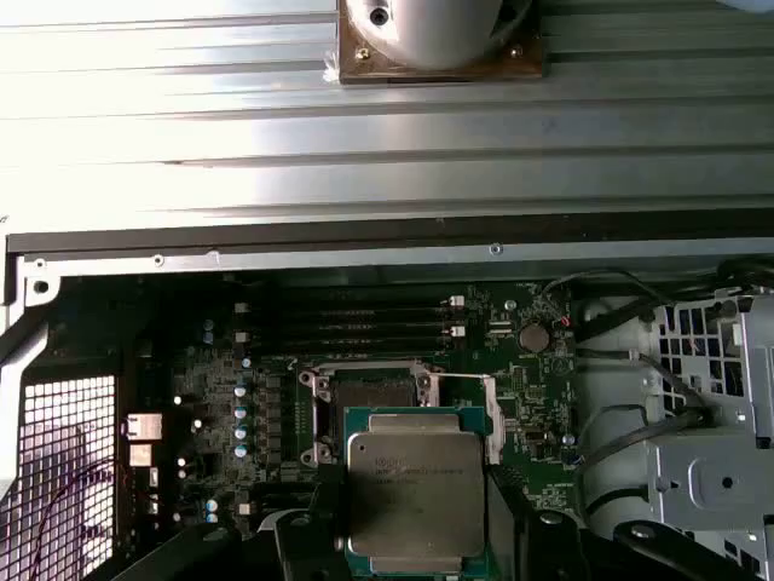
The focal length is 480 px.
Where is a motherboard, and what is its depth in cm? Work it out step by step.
Position in the image: (272, 369)
Opposite edges: (179, 412), (575, 399)
Size in the image = sqrt((575 - 179)^2 + (412 - 399)^2) = 396 px
Real size ≈ 27.8 cm
Distance from the camera = focal length * real size / size in the image = 480 * 27.8 / 396 = 33.7 cm
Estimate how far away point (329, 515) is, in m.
0.116
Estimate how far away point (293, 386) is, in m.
0.337
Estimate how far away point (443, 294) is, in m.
0.340
